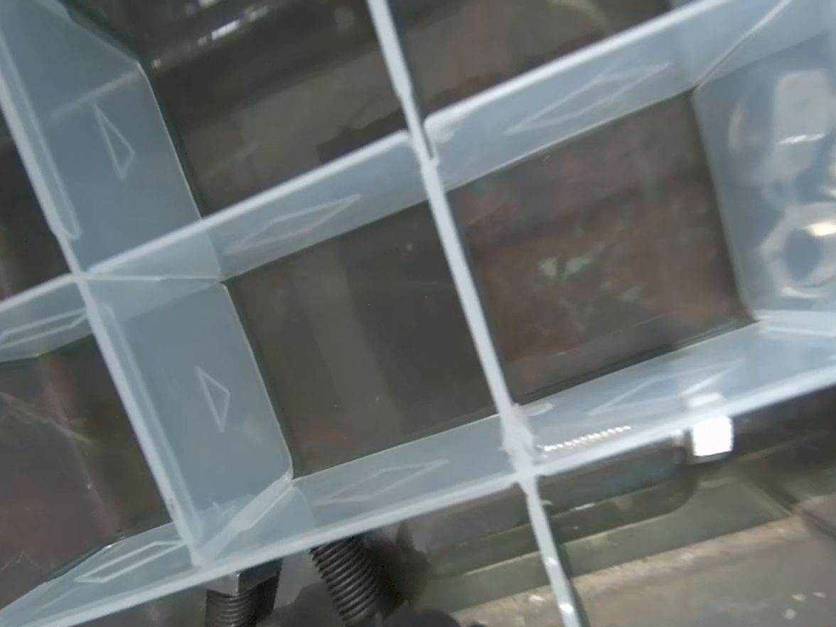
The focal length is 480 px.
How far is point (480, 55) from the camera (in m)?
0.135
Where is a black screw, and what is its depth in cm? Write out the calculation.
Pixel: (360, 593)
Edge pixels: (329, 590), (378, 567)
Size in pixels = √((378 − 329)² + (590 − 567)²) = 54 px
True size ≈ 1.6 cm
Depth = focal length × true size ÷ size in pixels = 480 × 1.6 ÷ 54 = 14.2 cm
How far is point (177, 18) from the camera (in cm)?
13.9
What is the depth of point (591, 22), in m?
0.131
